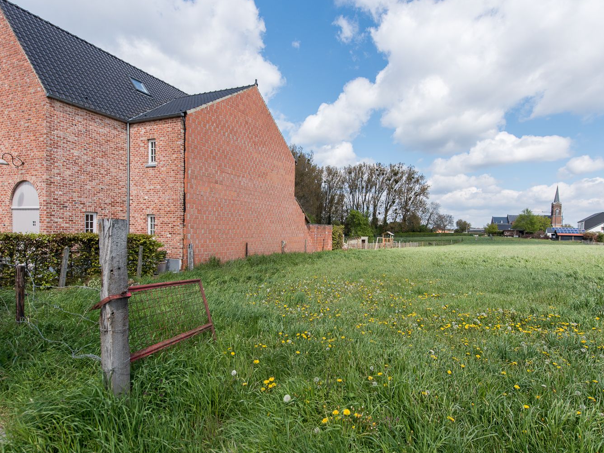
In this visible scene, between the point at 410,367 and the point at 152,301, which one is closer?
the point at 410,367

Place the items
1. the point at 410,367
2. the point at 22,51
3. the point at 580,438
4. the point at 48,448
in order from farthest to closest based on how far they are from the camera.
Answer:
the point at 22,51 > the point at 410,367 > the point at 48,448 > the point at 580,438

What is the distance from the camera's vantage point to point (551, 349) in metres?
3.76

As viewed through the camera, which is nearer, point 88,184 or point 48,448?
point 48,448

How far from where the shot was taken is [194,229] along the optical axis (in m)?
13.8

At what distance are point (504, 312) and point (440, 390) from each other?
4093 mm

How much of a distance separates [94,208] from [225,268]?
6838mm

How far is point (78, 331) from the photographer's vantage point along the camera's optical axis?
14.1ft

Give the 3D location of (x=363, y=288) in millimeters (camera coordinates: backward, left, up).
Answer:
(-8407, -1708, -1719)

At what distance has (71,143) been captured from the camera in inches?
544

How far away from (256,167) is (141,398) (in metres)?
16.1

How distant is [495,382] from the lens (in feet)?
8.90

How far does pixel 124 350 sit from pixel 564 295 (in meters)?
9.00

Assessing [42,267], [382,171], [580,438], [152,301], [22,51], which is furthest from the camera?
[382,171]

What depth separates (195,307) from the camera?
4.64 m

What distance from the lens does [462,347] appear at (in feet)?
12.7

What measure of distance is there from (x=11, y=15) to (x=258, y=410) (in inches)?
802

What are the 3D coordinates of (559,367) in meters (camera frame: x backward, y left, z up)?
(-3.06, -2.71, -1.49)

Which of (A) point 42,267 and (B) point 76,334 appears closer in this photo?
(B) point 76,334

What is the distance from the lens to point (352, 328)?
186 inches

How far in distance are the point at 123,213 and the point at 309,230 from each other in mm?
12989

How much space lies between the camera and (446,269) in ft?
40.0

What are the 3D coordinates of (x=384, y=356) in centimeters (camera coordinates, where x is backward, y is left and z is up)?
(-337, -93, -145)
